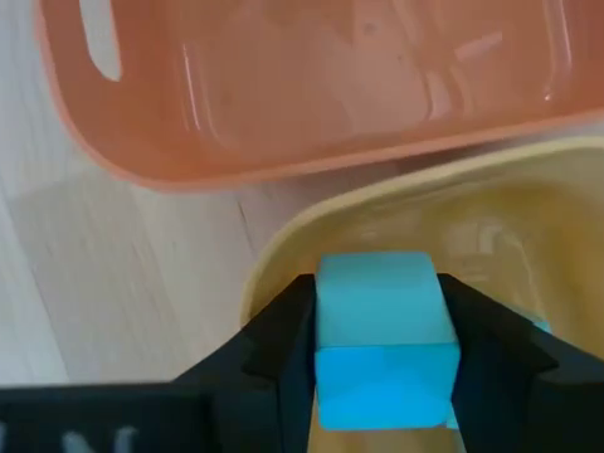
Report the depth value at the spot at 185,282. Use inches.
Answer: I'd estimate 6.1 inches.
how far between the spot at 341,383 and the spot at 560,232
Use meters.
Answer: Looks like 0.092 meters.
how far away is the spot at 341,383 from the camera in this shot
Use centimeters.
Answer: 8.1 centimeters or so.
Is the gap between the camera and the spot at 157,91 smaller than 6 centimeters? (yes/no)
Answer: no
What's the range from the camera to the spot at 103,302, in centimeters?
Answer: The camera is 15.9 centimeters from the spot at 103,302.
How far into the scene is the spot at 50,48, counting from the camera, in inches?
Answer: 3.8 inches or so.
